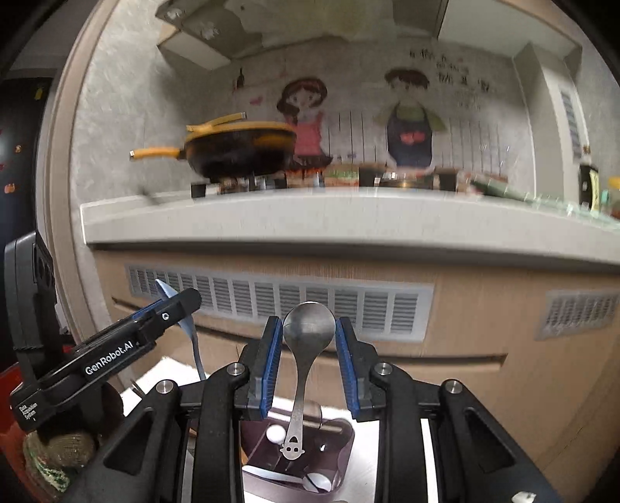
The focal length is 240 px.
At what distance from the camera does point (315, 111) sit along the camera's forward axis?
29.33 inches

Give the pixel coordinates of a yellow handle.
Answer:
[159, 153]

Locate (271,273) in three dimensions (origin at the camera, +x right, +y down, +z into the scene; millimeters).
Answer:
(-50, 15, 315)

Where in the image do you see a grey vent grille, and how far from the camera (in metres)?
(279,305), 0.324 metres

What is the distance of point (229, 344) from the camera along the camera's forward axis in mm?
381

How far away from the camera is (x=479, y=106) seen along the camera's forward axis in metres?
0.556

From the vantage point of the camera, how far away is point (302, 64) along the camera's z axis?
0.693 metres

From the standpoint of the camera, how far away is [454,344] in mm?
266

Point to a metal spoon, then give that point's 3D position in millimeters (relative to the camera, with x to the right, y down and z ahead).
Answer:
(307, 329), at (0, 33, 115)

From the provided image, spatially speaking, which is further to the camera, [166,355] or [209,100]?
[209,100]

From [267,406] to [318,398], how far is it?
1.104ft

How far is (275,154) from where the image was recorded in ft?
1.688

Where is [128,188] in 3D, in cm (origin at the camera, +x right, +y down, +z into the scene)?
(-57.3, -23.6, 56.9)

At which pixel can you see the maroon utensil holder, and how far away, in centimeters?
(341,441), 18.5 centimeters

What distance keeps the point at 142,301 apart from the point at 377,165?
800mm

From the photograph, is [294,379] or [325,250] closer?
[325,250]

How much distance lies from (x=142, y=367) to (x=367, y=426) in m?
0.646

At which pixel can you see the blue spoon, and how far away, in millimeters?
[190,329], 182 millimeters

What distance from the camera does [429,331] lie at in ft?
0.894

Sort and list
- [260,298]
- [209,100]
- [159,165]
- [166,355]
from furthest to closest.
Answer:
[209,100] → [159,165] → [166,355] → [260,298]

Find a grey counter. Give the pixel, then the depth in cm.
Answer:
[310,220], 25.6 cm

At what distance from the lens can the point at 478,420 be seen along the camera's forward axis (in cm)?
4.6

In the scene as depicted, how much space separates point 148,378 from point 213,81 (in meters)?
1.167
